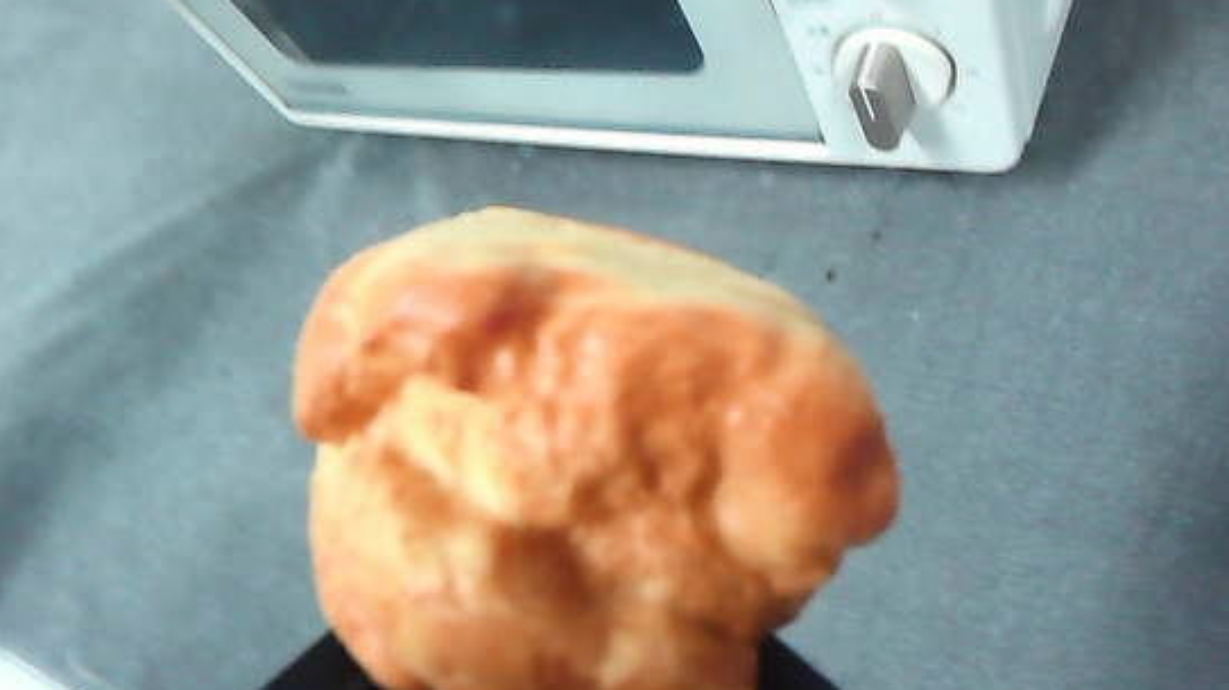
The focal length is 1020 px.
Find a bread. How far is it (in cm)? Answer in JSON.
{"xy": [580, 496], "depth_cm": 7.7}
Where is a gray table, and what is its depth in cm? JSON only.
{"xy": [1067, 451], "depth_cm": 31.8}
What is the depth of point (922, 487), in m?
0.33
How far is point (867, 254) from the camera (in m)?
0.38
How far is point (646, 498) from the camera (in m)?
0.08
